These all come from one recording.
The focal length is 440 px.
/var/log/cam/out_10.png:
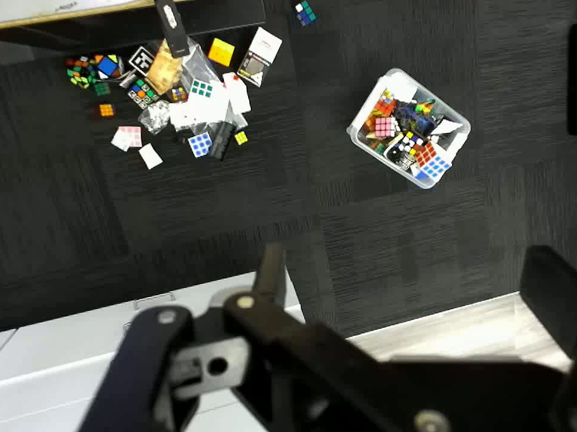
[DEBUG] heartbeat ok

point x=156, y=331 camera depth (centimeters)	10
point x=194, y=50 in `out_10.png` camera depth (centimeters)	132
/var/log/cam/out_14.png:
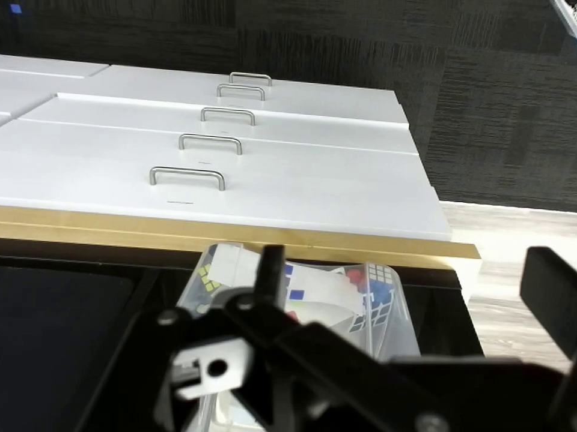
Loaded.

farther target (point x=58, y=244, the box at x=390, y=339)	point x=58, y=244
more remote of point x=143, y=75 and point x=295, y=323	point x=143, y=75
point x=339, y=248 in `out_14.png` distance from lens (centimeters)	57
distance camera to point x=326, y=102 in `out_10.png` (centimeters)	143
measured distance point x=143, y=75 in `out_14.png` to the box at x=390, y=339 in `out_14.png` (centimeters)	106
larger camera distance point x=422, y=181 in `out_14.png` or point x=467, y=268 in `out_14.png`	point x=422, y=181 in `out_14.png`
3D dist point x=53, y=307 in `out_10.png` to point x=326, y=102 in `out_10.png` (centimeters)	111
